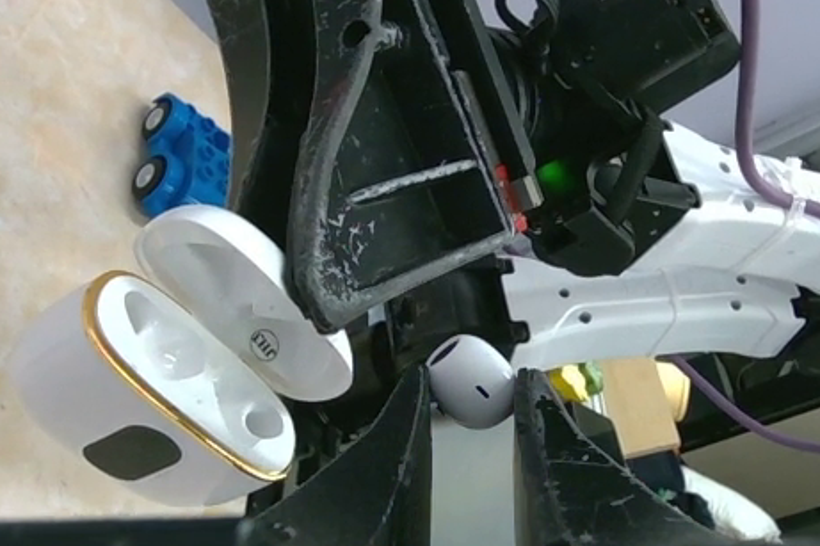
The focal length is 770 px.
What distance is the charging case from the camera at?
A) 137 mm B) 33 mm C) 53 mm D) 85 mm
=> A
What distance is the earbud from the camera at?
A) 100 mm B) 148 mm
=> B
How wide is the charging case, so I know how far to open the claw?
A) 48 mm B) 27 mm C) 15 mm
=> A
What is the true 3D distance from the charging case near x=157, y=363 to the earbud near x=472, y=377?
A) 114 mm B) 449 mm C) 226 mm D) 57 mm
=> D
